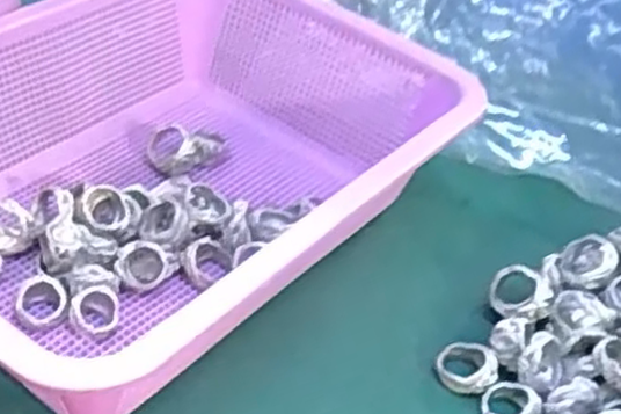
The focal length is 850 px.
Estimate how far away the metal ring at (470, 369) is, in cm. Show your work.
Edges: (433, 369), (499, 369)
True span ≈ 3.1 cm
Span in pixels = 499 − 433 = 66 px
Distance from the camera = focal length × true span / span in pixels = 850 × 3.1 / 66 = 39.9 cm
